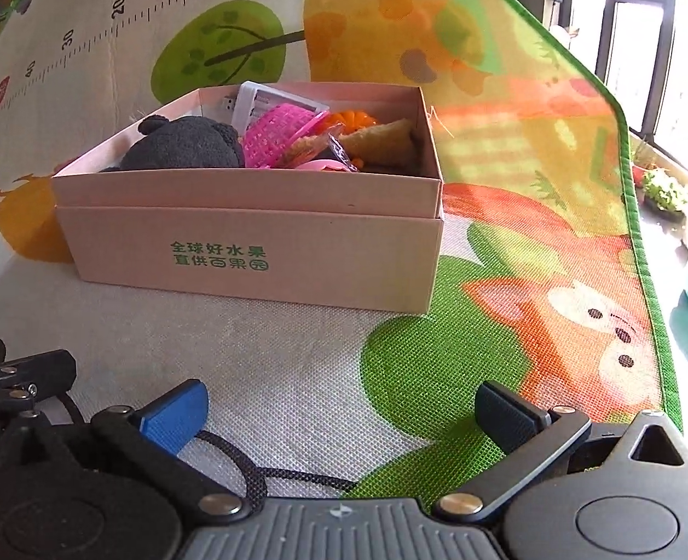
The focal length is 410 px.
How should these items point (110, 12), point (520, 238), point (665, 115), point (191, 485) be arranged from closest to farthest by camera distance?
point (191, 485) < point (520, 238) < point (110, 12) < point (665, 115)

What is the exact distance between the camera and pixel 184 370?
163mm

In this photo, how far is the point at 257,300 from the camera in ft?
0.635

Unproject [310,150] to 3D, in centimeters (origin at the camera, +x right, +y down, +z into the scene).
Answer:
(-1.9, -7.4, 22.8)

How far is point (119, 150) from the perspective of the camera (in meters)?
0.219

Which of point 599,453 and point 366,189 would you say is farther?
point 366,189

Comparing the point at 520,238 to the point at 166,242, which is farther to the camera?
the point at 520,238

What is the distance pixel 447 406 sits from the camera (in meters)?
0.148

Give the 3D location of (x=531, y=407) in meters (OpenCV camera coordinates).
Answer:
(0.049, 0.033, 0.096)

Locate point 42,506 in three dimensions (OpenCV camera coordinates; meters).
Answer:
(-0.048, 0.036, 0.044)

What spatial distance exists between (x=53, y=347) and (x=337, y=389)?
14.7 centimetres

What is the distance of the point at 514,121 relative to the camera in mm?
336

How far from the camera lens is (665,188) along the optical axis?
4.635 feet

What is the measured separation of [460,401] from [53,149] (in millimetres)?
541

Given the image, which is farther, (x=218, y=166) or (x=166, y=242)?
(x=218, y=166)

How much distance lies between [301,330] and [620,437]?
0.444ft

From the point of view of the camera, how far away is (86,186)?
0.545 ft

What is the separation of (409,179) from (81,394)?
165 mm

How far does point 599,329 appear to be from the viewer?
18.7 cm

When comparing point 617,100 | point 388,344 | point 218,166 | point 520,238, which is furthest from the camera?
point 617,100

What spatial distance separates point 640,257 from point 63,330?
367mm

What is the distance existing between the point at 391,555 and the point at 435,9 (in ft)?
1.473

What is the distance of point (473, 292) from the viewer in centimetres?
19.9
